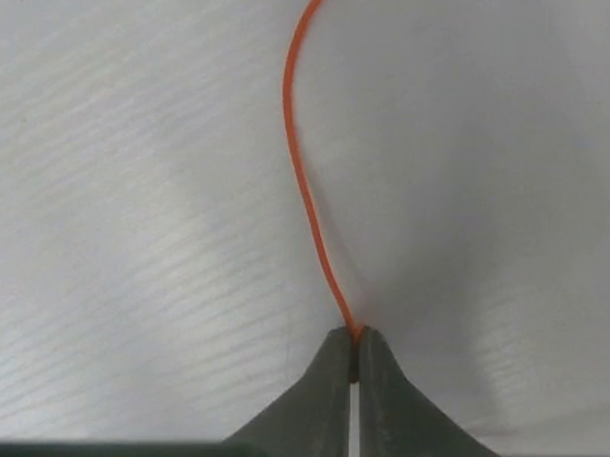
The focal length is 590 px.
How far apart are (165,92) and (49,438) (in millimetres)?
99

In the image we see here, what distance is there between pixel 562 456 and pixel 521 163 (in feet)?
0.26

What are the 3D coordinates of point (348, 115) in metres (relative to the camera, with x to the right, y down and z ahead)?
(0.011, -0.026, 0.141)

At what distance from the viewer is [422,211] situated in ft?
0.47

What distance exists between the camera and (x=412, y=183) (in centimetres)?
14.2

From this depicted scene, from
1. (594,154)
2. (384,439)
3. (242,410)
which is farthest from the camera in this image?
(242,410)

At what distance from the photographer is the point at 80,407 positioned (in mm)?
162

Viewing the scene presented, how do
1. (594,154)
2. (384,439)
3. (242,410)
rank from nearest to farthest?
(384,439), (594,154), (242,410)

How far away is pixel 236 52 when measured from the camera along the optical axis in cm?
14.2

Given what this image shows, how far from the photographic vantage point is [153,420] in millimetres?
160

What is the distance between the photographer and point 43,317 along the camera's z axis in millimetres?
159

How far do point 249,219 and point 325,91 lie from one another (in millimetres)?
35

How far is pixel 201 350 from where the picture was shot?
0.510ft

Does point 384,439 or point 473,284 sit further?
point 473,284

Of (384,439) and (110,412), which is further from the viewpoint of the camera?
(110,412)

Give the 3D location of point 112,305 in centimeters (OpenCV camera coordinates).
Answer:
(-4.9, 2.0, 15.6)

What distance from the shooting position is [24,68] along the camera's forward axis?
148 millimetres

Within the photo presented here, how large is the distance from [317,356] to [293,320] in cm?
2.6

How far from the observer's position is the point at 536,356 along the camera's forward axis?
0.477ft

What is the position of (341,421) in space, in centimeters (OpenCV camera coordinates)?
(0.6, 2.9, 8.9)

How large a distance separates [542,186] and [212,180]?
0.08 metres

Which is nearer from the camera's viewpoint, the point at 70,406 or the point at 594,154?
the point at 594,154
